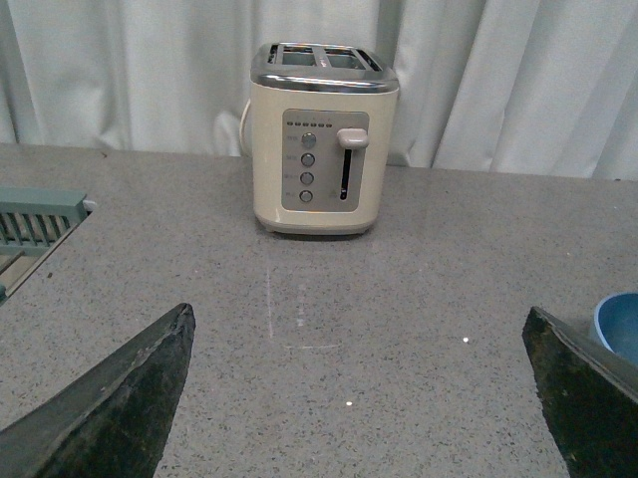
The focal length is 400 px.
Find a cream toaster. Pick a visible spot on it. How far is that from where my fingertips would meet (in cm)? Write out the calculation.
Where the fingertips would meet: pixel (359, 317), depth ≈ 10.2 cm
Cream toaster: pixel (322, 99), depth ≈ 38.5 cm
Ahead = object depth − fingertip depth = 38.5 − 10.2 = 28.3 cm
Right of the fingertips ≈ -0.7 cm
Down from the fingertips ≈ -16.0 cm
Straight-line distance = √(ahead² + right² + down²) = √(28.3² + (-0.7)² + (-16.0)²) = 32.5 cm
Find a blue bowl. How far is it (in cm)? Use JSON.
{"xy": [614, 328], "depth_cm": 34.7}
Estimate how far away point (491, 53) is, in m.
0.580
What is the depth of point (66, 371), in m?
0.307
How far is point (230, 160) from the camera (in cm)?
68.9
